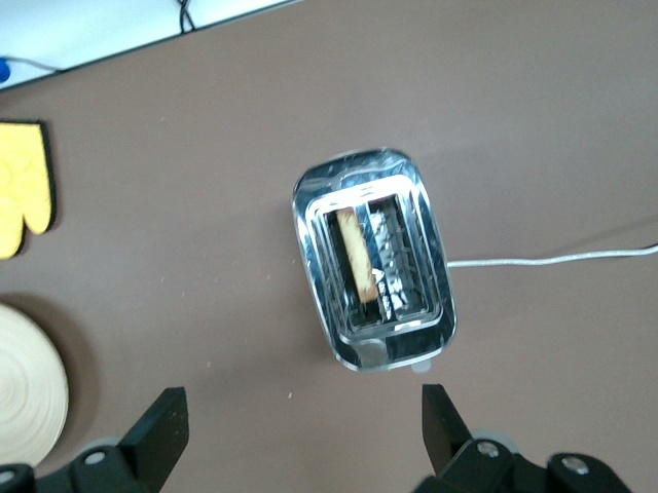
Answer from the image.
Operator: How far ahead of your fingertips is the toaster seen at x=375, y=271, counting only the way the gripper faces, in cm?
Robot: 28.9cm.
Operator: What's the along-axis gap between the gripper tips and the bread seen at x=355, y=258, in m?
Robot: 0.293m.
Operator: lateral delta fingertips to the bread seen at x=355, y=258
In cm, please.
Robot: 4.1cm to the right.
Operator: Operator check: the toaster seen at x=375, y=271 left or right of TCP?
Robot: Right.
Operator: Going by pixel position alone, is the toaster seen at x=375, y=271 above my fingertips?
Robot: Yes.
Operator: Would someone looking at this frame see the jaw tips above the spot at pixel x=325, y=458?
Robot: Yes.
